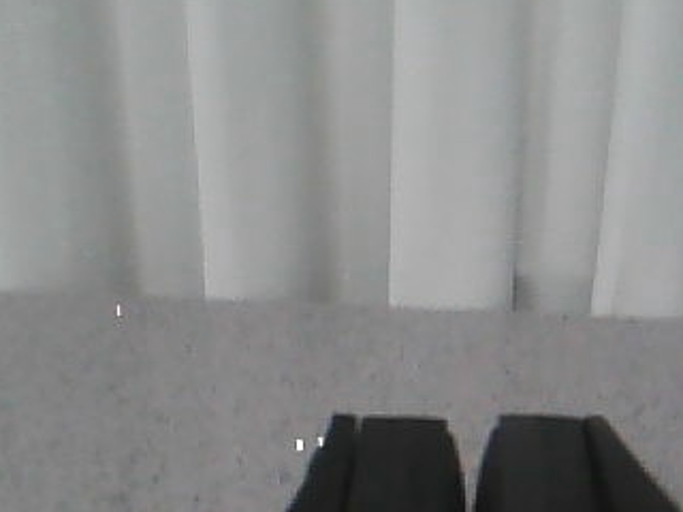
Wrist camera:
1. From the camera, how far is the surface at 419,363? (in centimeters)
66.0
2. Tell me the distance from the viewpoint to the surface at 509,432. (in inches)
4.4
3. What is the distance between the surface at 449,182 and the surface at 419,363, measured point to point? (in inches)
5.0
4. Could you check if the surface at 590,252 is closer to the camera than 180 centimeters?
yes
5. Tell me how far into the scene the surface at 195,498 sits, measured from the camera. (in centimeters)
54.2
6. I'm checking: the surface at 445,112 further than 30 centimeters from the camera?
yes
